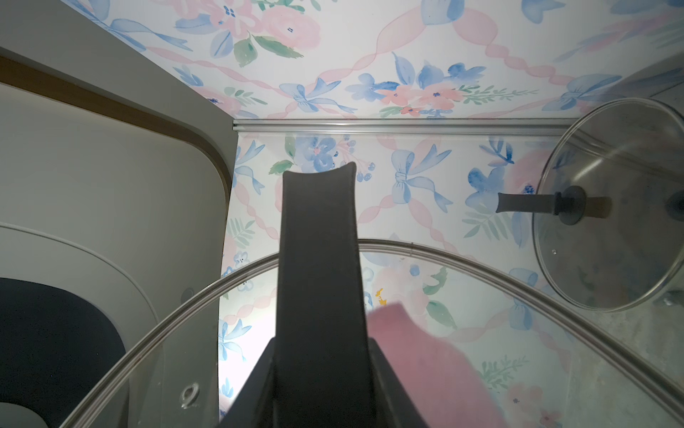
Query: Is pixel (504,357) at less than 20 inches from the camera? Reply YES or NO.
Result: NO.
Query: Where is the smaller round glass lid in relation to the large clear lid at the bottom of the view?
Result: The smaller glass lid is above and to the right of the large clear lid.
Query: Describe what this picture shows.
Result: A close-up view past a large clear lid with a dark upright handle shows a smaller round glass lid on the right, a pink item below, and a white surface printed with pastel flowers and blue bows.
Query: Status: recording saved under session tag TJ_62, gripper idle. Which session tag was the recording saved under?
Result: TJ_62
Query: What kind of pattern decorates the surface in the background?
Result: Pastel flowers and blue bows
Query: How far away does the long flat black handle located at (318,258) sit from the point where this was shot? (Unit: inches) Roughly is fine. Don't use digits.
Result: Four inches.
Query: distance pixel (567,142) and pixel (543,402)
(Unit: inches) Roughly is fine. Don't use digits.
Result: Twenty-three inches.
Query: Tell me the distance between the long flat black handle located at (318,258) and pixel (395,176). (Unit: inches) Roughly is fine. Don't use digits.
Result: Twenty-five inches.
